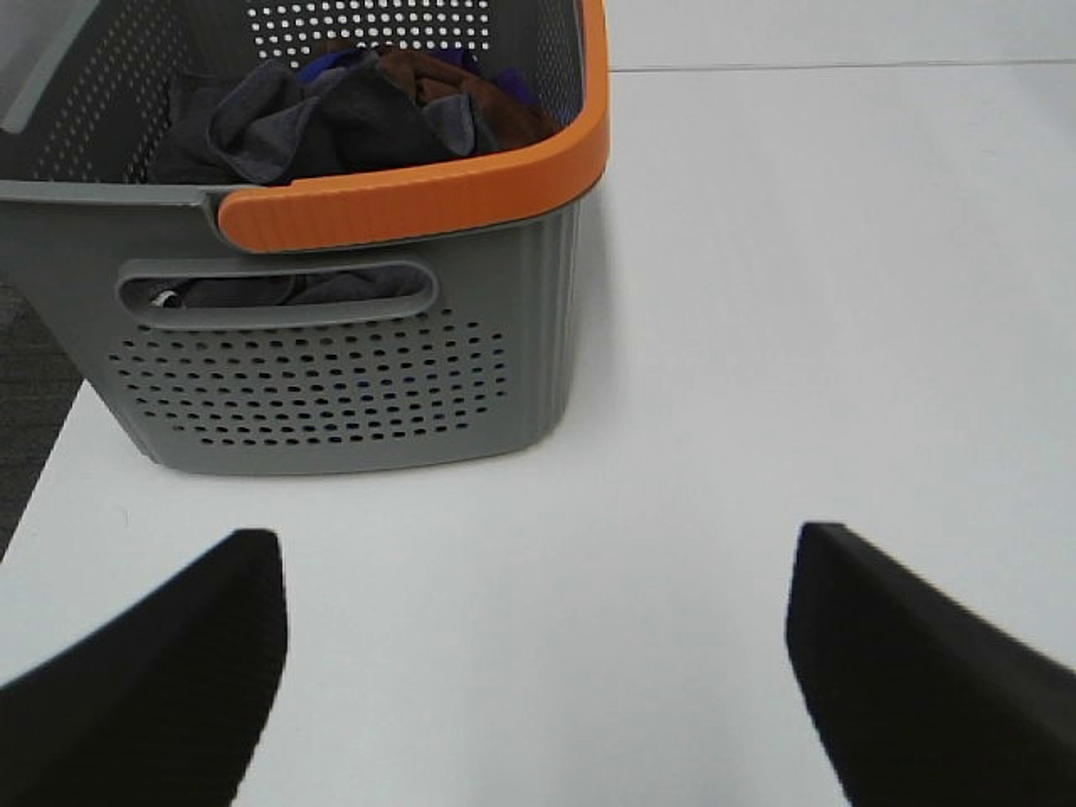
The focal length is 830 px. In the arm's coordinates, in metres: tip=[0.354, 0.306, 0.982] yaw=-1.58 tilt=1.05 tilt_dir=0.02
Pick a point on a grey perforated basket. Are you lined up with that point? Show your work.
Grey perforated basket: pixel (338, 387)
Spot straight below the gripper: below the picture
Error right in the picture ≈ -0.093 m
Error up in the picture ≈ 0.177 m
Picture right, in the arm's axes = (cos(yaw), sin(yaw)) = (cos(-1.58), sin(-1.58)) = (-0.009, -1.000)
Picture up, in the arm's axes = (-sin(yaw), cos(yaw)) = (1.000, -0.009)
Move = error right × picture right + error up × picture up = -0.093 × (-0.009, -1.000) + 0.177 × (1.000, -0.009) = (0.178, 0.091) m
Target = tip + move = (0.354, 0.306) + (0.178, 0.091) = (0.532, 0.397) m
Length of the move = √(0.178² + 0.091²) = 0.200 m
Lined up (within 0.02 m)? 0.200 ≥ 0.02, so no
